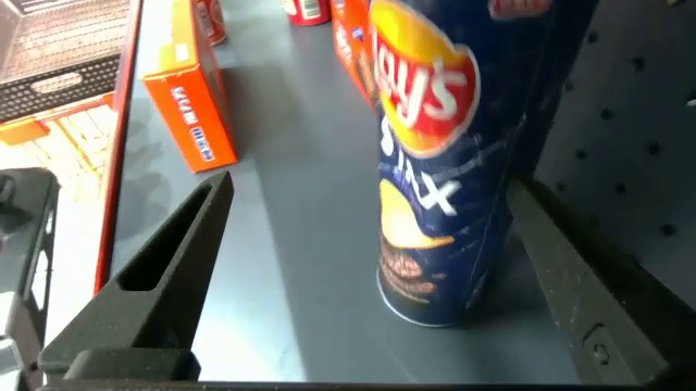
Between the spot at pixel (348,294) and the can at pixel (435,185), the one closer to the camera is the can at pixel (435,185).
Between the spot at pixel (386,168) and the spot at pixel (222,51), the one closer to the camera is the spot at pixel (386,168).
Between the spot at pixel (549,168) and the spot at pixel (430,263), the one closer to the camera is the spot at pixel (430,263).
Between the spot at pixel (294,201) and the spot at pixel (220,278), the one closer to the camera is the spot at pixel (220,278).
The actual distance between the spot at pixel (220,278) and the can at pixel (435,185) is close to 19.9 cm.
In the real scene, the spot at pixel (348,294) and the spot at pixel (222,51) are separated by 37.7 cm, point to point.
